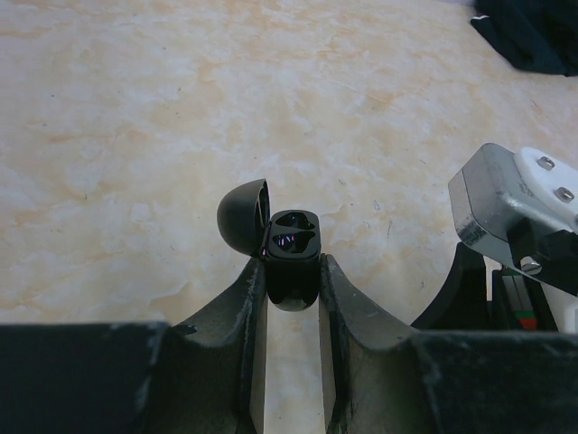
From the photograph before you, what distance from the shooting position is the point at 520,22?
53.2 centimetres

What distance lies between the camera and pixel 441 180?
0.367m

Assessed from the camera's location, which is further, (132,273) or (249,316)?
(132,273)

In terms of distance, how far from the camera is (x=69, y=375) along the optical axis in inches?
1.23

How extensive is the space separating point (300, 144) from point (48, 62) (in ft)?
0.780

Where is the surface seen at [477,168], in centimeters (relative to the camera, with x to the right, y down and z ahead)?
(6.8, -1.8, 13.0)

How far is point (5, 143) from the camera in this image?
264mm

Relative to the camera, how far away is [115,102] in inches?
12.18

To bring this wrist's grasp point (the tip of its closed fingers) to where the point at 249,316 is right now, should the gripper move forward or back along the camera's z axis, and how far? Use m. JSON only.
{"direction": "back", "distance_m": 0.063}

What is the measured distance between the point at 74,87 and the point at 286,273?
29.5 cm

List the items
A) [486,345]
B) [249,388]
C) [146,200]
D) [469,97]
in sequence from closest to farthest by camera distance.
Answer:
[486,345], [249,388], [146,200], [469,97]

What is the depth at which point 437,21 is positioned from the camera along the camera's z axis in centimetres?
55.3

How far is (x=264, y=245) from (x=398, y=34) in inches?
19.12

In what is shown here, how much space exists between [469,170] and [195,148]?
0.233 meters

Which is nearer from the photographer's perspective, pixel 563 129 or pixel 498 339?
pixel 498 339

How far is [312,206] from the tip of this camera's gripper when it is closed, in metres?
0.161

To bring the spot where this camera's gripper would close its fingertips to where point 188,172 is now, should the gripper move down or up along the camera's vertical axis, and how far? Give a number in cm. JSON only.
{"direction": "up", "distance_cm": 5.7}

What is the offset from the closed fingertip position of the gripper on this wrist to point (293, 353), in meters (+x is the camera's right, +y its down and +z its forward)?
(-0.001, 0.074, 0.091)

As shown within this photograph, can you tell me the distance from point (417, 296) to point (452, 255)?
0.061 metres

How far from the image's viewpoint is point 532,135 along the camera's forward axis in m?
0.457

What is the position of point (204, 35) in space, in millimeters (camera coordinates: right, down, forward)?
(-98, -201, 387)

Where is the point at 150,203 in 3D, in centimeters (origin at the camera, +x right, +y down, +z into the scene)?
(-10.9, -1.0, 26.9)

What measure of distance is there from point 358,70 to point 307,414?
14.75 inches

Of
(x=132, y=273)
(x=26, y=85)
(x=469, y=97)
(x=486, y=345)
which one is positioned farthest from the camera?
(x=469, y=97)

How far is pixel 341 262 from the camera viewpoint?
0.286m

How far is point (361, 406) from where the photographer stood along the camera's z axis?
6.3cm

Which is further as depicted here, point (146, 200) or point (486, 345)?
point (146, 200)
